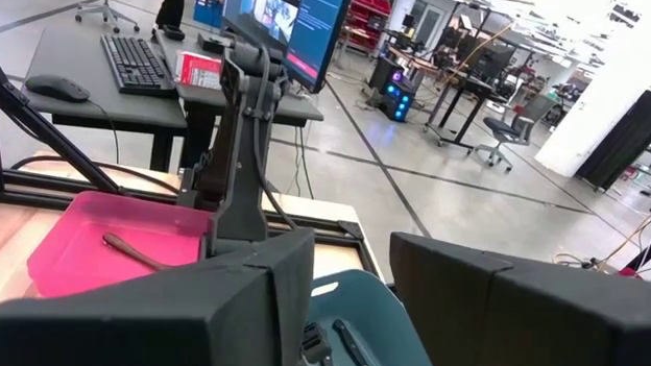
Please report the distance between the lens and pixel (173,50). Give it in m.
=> 1.172 meters
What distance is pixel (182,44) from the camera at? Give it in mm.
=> 1244 millimeters
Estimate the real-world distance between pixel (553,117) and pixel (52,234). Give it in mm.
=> 6794 millimeters
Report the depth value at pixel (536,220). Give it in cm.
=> 393.5 centimeters
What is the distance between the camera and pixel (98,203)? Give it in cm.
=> 61.8 centimeters
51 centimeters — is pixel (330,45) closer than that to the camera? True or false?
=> False
